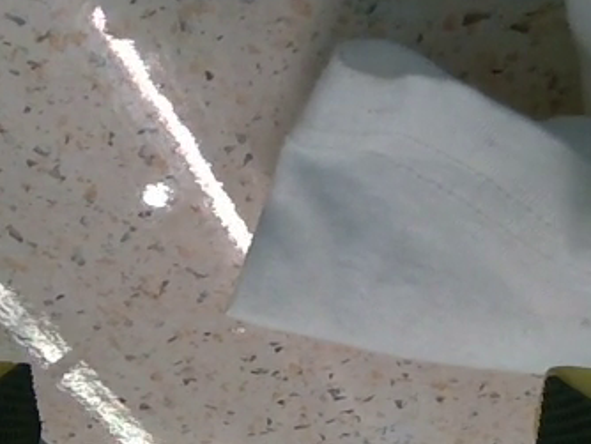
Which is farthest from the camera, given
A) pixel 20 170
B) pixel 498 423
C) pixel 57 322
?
pixel 498 423

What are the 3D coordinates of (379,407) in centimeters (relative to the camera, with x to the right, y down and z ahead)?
(2.3, 5.0, 19.4)

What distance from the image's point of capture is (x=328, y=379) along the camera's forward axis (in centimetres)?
18.7

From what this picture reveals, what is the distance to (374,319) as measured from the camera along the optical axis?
13.5cm

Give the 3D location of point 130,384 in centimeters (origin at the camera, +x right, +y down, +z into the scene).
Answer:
(-4.5, 4.4, 19.0)

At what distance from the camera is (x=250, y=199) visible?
0.487 ft

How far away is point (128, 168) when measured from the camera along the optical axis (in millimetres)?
144

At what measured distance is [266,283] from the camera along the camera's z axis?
5.21 inches

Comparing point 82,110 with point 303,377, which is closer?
point 82,110

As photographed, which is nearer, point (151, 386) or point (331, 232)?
point (331, 232)

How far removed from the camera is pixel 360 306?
0.440 ft

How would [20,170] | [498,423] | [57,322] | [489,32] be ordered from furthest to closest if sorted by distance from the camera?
1. [498,423]
2. [57,322]
3. [20,170]
4. [489,32]

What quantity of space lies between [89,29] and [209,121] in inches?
1.14

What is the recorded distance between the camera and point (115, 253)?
6.28 inches

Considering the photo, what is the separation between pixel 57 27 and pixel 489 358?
104mm

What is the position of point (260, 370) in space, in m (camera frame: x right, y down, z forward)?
(-0.009, 0.038, 0.185)

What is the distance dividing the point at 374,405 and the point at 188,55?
0.369 feet

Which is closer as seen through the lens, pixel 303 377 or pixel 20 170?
pixel 20 170

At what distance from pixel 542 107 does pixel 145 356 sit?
11.5 centimetres

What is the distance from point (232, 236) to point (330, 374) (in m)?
0.05

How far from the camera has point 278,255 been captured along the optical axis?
0.13m

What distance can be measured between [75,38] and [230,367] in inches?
3.80

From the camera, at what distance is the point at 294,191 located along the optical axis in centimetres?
12.2
